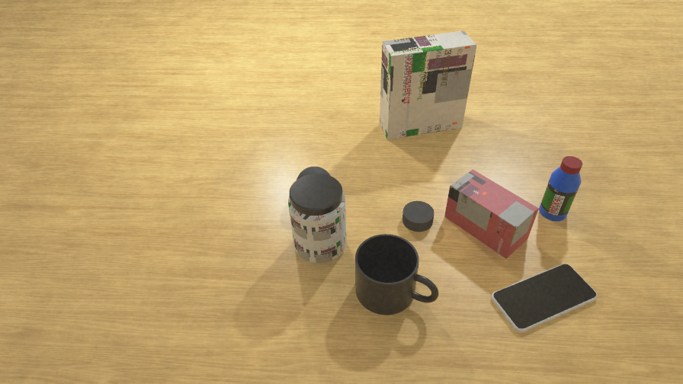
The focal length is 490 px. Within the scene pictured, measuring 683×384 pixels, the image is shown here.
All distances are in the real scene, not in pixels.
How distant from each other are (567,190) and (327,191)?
390 mm

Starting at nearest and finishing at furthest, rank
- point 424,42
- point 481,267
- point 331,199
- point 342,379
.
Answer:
1. point 342,379
2. point 331,199
3. point 481,267
4. point 424,42

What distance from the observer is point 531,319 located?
69.1 cm

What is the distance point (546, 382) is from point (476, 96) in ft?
2.212

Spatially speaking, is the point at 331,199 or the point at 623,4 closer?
the point at 331,199

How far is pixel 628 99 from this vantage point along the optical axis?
109.2cm

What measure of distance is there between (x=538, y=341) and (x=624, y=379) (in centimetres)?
11.0

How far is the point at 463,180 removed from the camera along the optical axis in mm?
806

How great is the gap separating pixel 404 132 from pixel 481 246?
1.024 feet

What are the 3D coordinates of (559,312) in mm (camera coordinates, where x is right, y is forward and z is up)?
(313, 698, -173)

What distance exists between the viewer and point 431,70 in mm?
916

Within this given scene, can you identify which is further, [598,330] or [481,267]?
[481,267]

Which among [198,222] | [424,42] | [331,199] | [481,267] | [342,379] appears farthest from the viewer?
[424,42]

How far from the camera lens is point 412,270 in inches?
28.87

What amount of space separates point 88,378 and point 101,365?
0.84 inches

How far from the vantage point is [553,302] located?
711 millimetres

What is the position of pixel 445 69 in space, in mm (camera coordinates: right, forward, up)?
(197, 922, 232)

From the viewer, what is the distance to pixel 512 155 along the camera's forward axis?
96.4 centimetres

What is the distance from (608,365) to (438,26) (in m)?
1.013

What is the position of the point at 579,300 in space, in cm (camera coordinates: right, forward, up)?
(34.8, 71.1, -15.9)

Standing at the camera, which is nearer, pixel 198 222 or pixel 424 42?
pixel 198 222

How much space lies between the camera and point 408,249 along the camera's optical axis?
2.352 feet

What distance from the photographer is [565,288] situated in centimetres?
72.7
